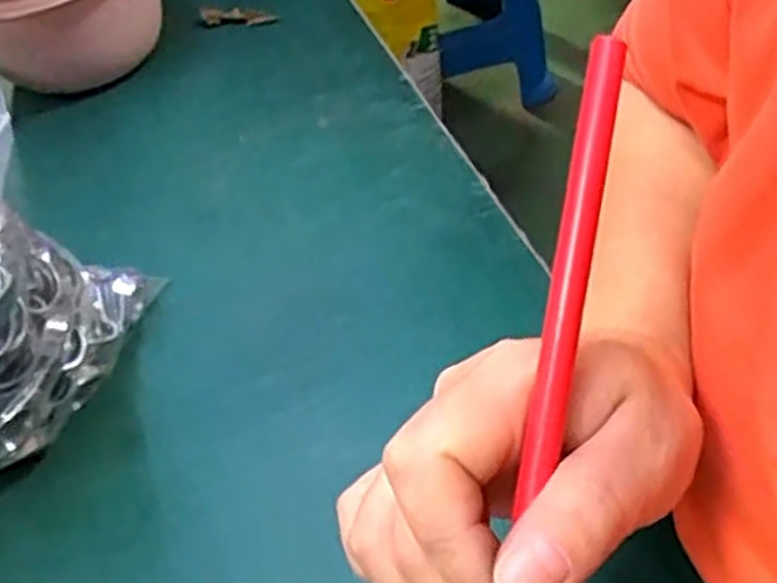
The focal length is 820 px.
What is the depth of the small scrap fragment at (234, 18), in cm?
54.9
